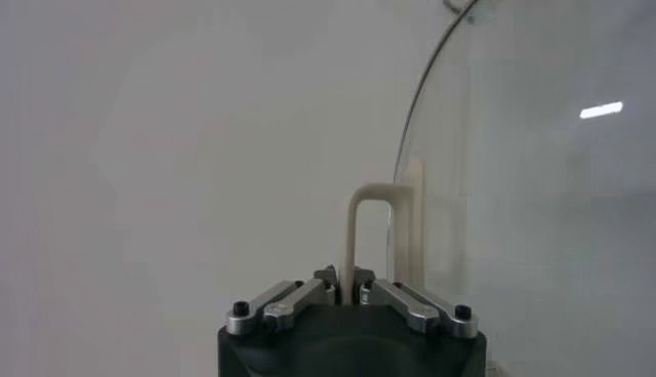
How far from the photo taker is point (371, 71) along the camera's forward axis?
587 mm

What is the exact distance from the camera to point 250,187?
0.551 metres

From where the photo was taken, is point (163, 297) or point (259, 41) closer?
point (163, 297)

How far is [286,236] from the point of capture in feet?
1.802

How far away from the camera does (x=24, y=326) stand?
0.502 m

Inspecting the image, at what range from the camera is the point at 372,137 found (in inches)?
22.70

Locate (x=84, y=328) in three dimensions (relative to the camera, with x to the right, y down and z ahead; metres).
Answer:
(-0.371, 0.209, 0.505)

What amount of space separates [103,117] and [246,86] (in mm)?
236

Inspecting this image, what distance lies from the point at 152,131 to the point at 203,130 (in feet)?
0.267

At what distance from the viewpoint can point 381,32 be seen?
0.595m

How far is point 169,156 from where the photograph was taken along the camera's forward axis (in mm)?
544

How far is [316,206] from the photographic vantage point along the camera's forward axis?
55.8cm

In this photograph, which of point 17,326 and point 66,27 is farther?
point 66,27

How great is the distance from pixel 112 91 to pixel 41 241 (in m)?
0.258

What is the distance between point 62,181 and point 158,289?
0.750 ft

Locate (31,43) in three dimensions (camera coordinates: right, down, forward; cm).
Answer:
(-49.1, -24.0, 55.0)

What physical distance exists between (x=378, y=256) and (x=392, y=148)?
0.607 ft

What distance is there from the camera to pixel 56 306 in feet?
1.649

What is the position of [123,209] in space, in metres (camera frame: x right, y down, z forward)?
(-0.325, 0.031, 0.527)

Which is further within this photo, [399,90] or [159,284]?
[399,90]

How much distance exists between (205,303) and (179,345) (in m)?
0.073
